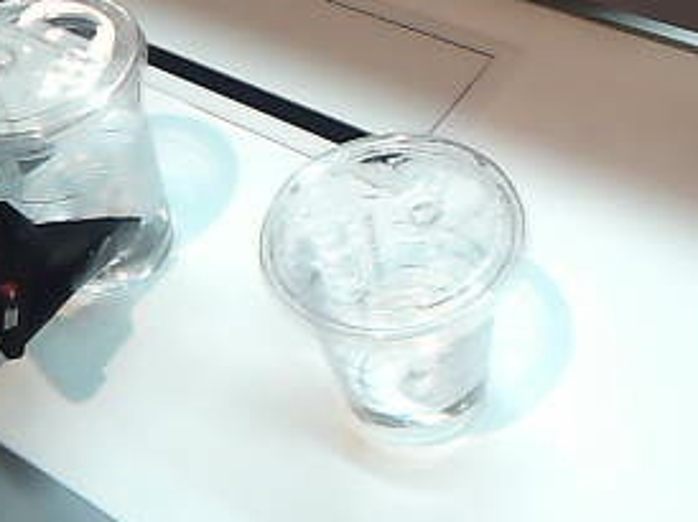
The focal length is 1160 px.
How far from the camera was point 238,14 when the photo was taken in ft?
2.249

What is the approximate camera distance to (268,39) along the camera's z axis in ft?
2.184

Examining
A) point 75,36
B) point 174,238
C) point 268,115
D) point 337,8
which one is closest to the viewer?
point 75,36

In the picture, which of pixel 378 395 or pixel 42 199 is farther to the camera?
pixel 42 199

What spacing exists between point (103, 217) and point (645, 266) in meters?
0.244

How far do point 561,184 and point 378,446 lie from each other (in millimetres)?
165

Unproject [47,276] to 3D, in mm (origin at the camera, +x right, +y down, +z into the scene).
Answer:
(-123, 6, 470)

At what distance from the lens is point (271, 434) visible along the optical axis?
0.499 meters

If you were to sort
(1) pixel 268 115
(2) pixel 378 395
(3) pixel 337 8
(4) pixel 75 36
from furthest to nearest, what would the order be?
(3) pixel 337 8 > (1) pixel 268 115 > (4) pixel 75 36 > (2) pixel 378 395

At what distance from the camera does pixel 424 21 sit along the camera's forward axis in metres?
0.656

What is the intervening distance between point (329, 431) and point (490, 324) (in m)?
0.097

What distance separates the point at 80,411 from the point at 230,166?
0.155m

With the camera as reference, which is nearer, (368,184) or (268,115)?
(368,184)

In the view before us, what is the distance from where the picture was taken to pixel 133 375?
1.733 feet

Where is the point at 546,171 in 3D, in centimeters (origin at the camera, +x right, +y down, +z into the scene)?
(9.7, -4.4, 57.1)

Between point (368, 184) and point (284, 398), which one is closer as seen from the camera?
point (368, 184)

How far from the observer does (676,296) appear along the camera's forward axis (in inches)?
20.26

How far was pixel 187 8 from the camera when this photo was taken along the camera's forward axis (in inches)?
27.34

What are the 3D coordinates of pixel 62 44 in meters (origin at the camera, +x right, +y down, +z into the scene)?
(-0.121, -0.091, 0.480)

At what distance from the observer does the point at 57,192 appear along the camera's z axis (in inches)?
19.25

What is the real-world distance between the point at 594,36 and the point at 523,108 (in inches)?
2.58

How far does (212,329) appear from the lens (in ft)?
1.764

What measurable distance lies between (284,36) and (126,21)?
188mm
